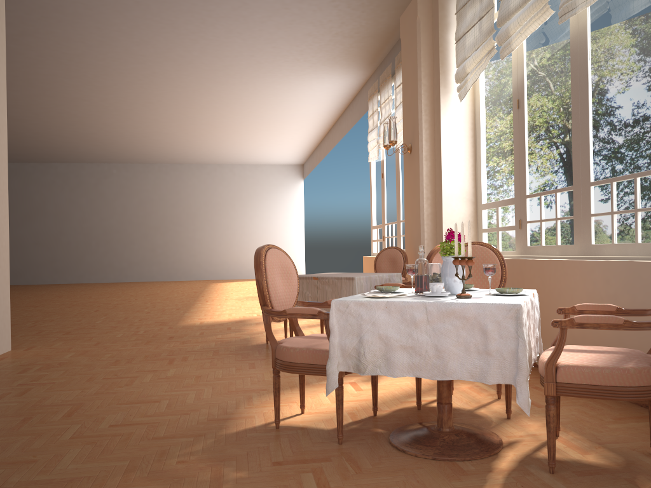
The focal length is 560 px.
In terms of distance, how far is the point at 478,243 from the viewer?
3.45 m

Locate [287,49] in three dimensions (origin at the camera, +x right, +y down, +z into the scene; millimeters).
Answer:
(-580, -3086, 8651)

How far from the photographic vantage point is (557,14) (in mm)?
4101

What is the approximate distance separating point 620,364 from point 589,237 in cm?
181

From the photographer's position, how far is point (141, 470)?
231cm

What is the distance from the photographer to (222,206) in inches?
767

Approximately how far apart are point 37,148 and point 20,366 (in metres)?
13.4

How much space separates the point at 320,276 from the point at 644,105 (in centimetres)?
263

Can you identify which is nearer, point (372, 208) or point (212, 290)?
point (372, 208)

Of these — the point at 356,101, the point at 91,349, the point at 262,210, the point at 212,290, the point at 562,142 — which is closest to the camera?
the point at 562,142

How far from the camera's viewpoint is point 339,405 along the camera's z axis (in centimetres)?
257

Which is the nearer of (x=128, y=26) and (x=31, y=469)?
(x=31, y=469)

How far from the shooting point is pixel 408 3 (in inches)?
280

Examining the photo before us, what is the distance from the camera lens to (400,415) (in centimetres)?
302

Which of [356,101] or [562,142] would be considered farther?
[356,101]

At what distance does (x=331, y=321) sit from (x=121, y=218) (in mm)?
17997

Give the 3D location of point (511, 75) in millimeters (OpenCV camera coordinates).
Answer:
(1582, -1494, 4795)

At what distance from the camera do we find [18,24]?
7519 mm

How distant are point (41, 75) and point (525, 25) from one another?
854cm

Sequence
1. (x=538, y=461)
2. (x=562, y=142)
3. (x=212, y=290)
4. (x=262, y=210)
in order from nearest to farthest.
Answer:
(x=538, y=461)
(x=562, y=142)
(x=212, y=290)
(x=262, y=210)

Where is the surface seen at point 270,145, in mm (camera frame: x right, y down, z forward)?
(-1594, -3047, 16345)

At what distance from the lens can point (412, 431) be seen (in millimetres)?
2629

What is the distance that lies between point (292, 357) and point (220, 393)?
1095mm
